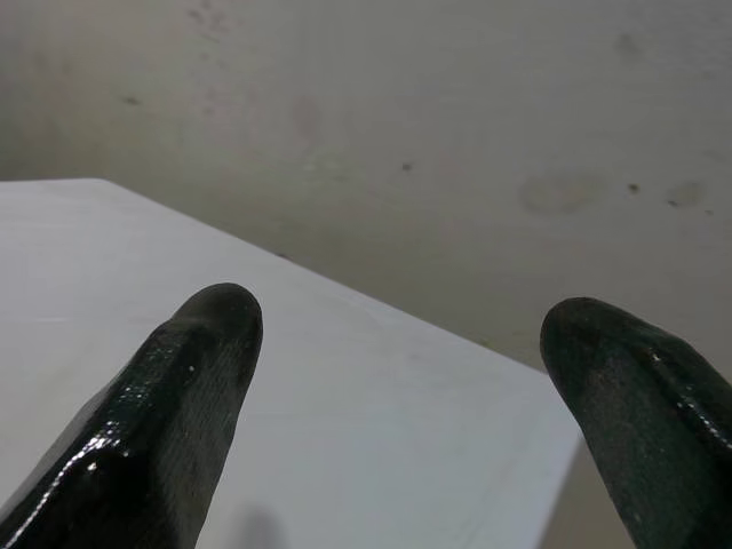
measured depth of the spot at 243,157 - 776 millimetres.
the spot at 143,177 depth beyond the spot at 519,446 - 550 millimetres.
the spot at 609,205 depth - 445 millimetres.
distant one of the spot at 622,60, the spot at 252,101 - The spot at 252,101.
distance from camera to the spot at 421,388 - 349 millimetres.
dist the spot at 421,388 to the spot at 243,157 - 570 millimetres.
